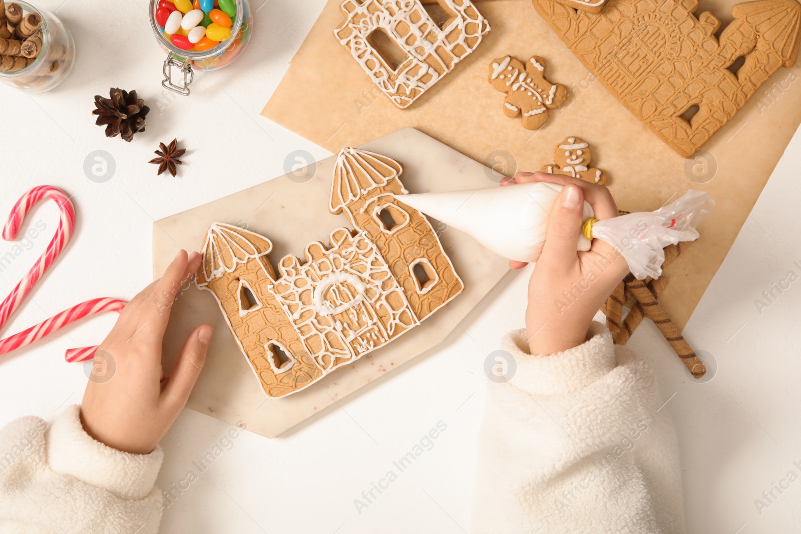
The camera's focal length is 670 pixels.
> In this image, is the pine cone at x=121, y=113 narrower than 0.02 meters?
No.
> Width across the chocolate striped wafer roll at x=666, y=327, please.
That'd be about 0.013 meters.
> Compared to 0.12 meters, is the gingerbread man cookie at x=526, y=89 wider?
No.
